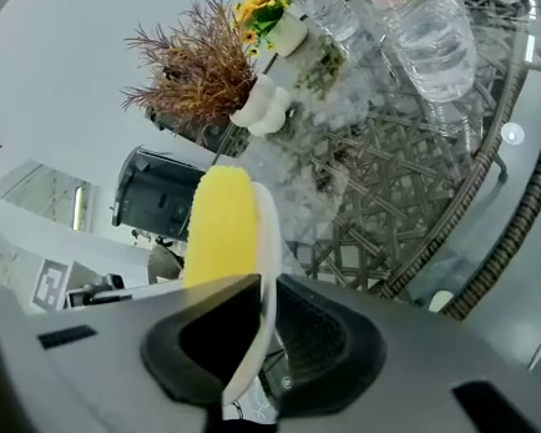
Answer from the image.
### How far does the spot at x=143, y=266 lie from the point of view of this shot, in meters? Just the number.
1.435

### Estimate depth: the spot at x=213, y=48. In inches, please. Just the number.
7.4

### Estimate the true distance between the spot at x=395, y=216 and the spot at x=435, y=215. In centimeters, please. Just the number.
3.5

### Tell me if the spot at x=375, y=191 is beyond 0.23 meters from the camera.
Nope.

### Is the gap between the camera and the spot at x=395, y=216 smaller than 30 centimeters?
Yep.

